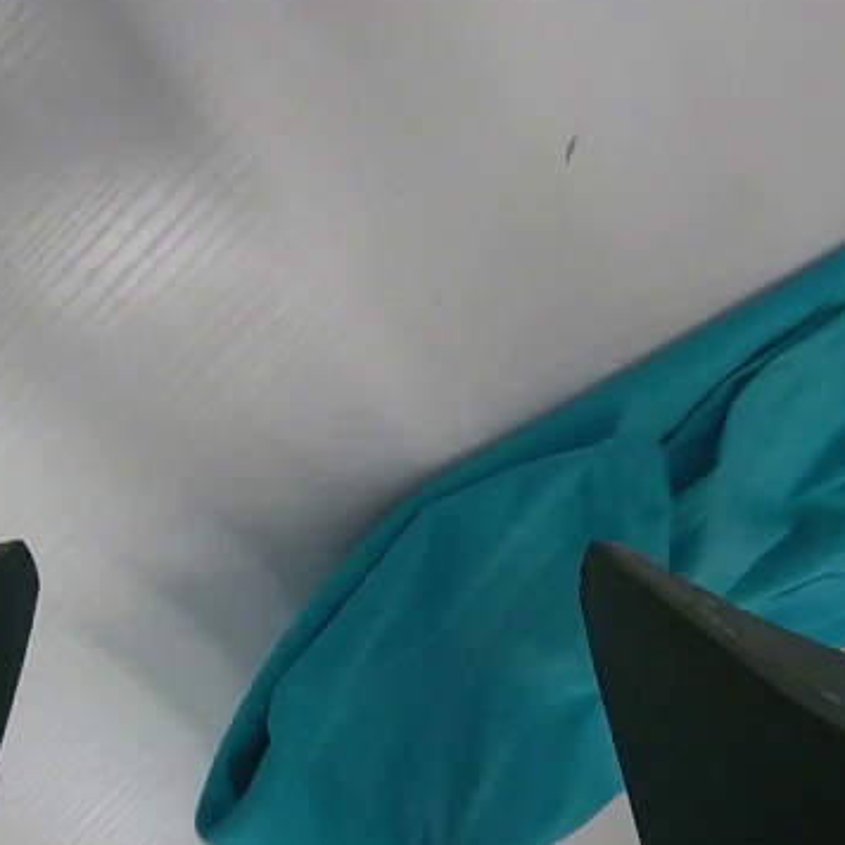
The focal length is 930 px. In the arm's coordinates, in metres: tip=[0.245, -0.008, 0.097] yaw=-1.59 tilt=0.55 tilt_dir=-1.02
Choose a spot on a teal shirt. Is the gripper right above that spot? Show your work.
Teal shirt: pixel (499, 630)
Where the gripper would land: (135, 339)
Error right in the image ≈ 0.106 m
Error up in the image ≈ -0.125 m
Image right, in the arm's axes = (cos(yaw), sin(yaw)) = (cos(-1.59), sin(-1.59)) = (-0.019, -1.000)
Image up, in the arm's axes = (-sin(yaw), cos(yaw)) = (1.000, -0.019)
Move = error right × image right + error up × image up = 0.106 × (-0.019, -1.000) + (-0.125) × (1.000, -0.019) = (-0.127, -0.104) m
Goal = tip + move = (0.245, -0.008) + (-0.127, -0.104) = (0.118, -0.112) m
Length of the move = √((-0.127)² + (-0.104)²) = 0.164 m
Lined up (within 0.02 m)? 0.164 ≥ 0.02, so no
